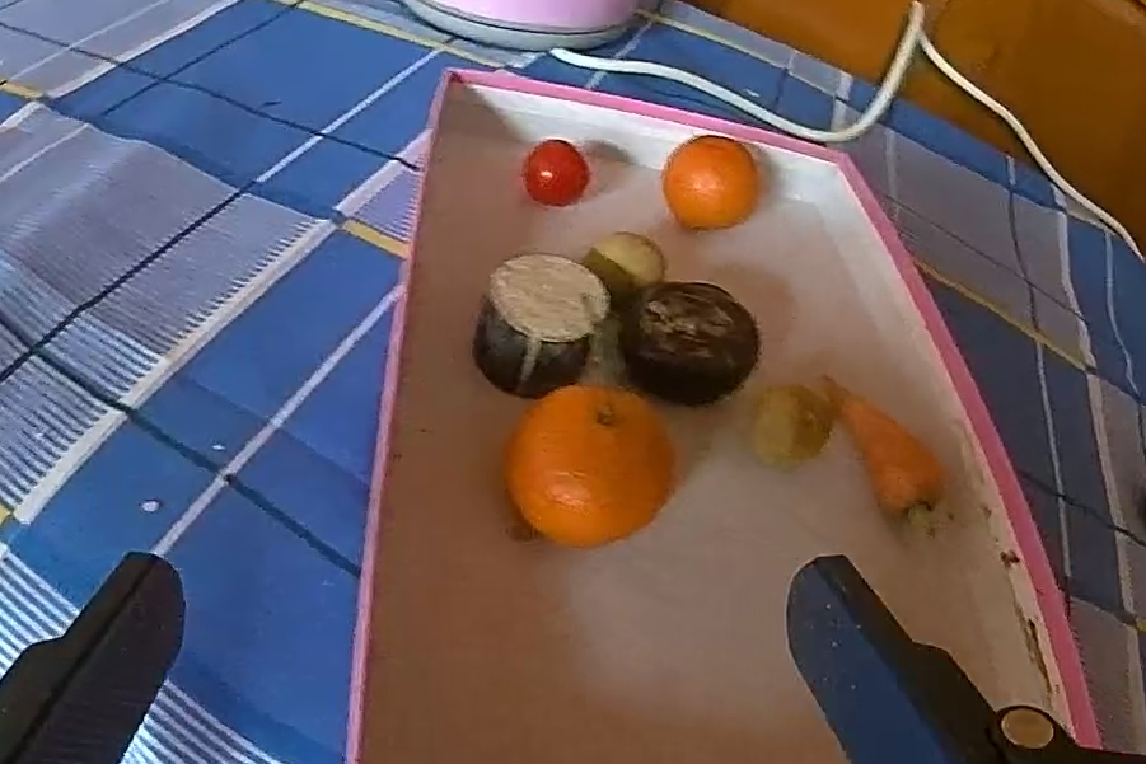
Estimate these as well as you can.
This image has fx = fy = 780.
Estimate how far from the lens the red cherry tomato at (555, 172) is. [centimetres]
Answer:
28.8 centimetres
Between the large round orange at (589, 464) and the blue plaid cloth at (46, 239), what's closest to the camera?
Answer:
The large round orange
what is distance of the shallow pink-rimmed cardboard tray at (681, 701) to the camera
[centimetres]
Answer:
16.8 centimetres
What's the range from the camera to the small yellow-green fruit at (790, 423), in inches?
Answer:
8.2 inches
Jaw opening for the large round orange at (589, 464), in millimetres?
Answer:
41 millimetres
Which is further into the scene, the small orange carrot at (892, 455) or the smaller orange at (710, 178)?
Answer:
The smaller orange
